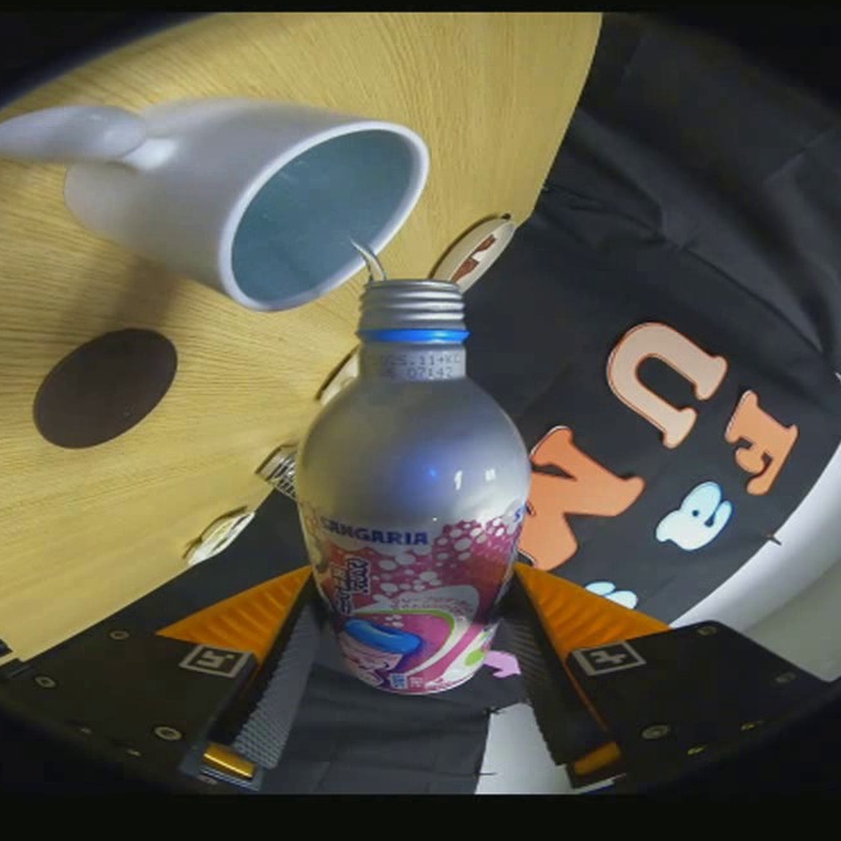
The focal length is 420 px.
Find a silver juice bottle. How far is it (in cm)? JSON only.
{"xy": [410, 481], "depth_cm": 9.0}
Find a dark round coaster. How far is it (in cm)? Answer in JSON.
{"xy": [105, 387], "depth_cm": 21.5}
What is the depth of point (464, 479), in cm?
9.2
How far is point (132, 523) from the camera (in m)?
0.378
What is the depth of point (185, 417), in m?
0.335
